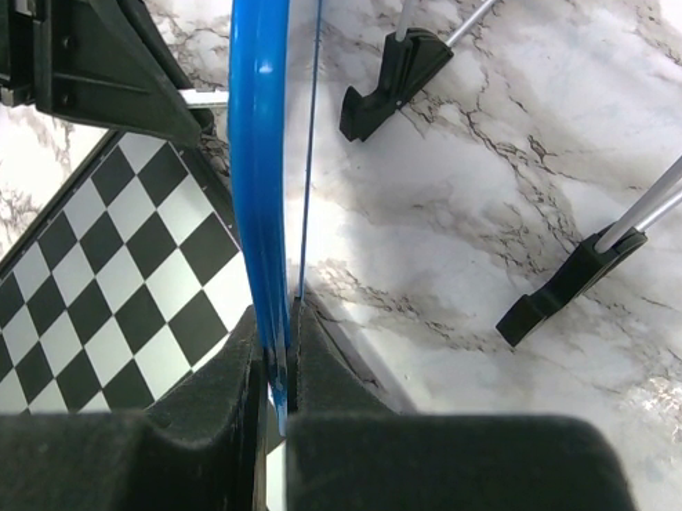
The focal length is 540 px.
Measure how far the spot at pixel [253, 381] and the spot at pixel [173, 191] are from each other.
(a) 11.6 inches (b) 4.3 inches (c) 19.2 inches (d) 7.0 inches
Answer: a
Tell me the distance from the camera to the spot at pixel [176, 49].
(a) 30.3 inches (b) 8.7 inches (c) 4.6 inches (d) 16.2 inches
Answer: d
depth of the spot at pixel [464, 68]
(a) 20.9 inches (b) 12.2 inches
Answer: b
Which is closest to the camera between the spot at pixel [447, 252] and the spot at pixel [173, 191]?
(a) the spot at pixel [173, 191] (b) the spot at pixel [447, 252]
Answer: b
